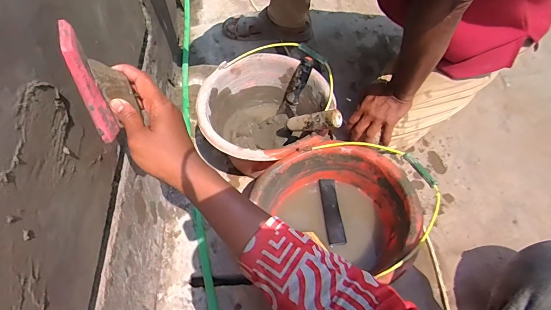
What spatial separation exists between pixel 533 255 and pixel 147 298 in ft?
2.00

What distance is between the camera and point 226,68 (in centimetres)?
78.9

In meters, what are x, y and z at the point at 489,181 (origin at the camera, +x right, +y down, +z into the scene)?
(0.572, 0.072, 0.915)

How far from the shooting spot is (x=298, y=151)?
0.67 metres

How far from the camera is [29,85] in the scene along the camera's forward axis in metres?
0.31

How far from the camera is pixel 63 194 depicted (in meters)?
0.36

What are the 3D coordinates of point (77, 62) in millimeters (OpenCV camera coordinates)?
(-185, -86, 319)

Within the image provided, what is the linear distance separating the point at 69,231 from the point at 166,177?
0.407ft

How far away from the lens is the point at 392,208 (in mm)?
668

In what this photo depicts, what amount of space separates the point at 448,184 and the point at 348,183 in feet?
1.08

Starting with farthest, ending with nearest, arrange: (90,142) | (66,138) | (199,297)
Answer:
(199,297) → (90,142) → (66,138)

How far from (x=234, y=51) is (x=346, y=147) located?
617 millimetres

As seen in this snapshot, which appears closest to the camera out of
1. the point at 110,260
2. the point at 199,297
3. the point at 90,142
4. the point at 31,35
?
the point at 31,35

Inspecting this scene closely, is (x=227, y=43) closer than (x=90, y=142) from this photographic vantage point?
No

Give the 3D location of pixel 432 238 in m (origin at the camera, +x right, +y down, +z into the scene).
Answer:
(0.355, 0.190, 0.778)

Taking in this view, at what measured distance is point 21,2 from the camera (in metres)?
0.31

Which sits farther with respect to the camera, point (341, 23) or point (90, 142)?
point (341, 23)

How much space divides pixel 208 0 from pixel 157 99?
3.471 feet

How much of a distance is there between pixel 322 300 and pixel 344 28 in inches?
41.57

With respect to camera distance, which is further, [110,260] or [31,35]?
[110,260]

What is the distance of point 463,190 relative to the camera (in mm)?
861

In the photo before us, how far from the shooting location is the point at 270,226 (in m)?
0.37

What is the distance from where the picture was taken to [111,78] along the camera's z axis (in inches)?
14.29
